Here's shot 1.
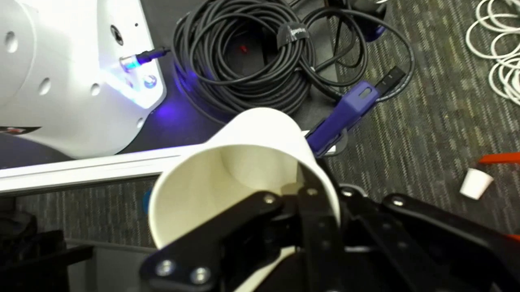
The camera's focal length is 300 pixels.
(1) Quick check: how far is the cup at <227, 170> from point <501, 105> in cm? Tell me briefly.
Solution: roughly 138.2 centimetres
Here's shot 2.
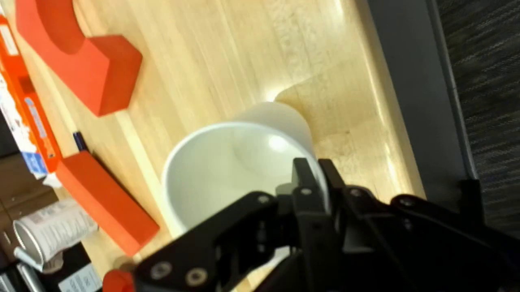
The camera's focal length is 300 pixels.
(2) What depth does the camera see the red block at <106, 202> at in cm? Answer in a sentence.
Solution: The depth is 36.5 centimetres.
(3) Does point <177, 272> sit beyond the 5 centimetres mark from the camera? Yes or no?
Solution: Yes.
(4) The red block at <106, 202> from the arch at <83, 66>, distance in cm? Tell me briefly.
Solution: Straight line: 16.9 centimetres.
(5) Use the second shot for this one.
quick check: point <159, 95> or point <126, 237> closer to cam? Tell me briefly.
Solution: Closer: point <159, 95>
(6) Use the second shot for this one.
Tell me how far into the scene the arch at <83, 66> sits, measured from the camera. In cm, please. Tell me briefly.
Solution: 28.0 centimetres, roughly.
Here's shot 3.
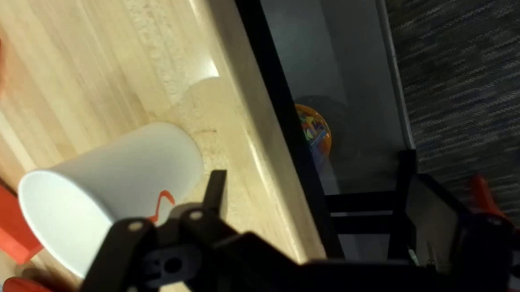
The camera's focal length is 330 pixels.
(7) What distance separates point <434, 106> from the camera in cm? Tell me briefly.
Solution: 106.4 centimetres from the camera.
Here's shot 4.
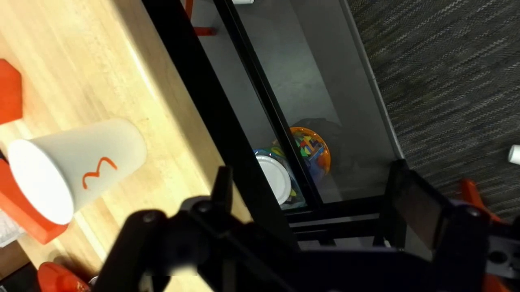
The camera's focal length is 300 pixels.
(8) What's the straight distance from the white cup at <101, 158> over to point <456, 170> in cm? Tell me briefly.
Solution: Somewhere around 117.6 centimetres.
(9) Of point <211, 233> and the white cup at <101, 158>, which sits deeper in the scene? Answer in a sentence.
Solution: The white cup at <101, 158> is further.
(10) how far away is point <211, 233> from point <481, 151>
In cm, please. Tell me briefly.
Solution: approx 119.6 centimetres
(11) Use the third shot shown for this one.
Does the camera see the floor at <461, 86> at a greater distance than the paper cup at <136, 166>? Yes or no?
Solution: Yes.
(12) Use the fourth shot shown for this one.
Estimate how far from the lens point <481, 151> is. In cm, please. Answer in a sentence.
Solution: I'd estimate 101.5 centimetres.
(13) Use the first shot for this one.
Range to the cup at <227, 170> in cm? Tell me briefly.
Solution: Looks like 20.8 centimetres.
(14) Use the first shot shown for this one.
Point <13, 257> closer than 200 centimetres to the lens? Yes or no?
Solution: Yes.
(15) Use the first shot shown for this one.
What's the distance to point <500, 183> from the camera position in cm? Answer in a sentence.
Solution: The depth is 112.5 centimetres.
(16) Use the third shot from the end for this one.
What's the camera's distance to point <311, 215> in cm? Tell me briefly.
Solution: 10.2 centimetres.
